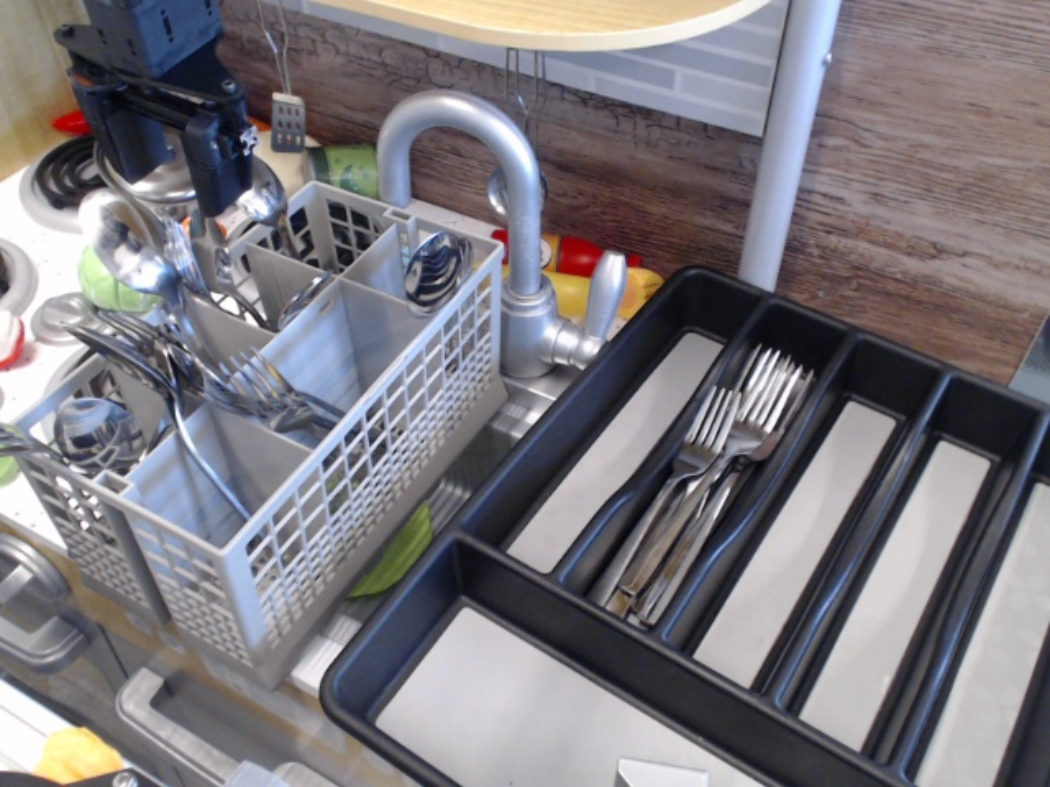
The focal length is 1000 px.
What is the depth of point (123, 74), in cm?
41.3
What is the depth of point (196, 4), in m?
0.415
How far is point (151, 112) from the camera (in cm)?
43.6
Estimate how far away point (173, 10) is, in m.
0.405
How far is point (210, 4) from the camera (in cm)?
42.2
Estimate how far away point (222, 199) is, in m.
0.443
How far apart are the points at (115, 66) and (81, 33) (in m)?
0.036
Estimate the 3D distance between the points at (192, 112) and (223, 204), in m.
0.041
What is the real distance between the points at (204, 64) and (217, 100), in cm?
2.5
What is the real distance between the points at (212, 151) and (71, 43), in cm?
8.0
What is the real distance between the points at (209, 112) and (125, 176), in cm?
8.0
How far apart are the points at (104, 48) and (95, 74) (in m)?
0.030
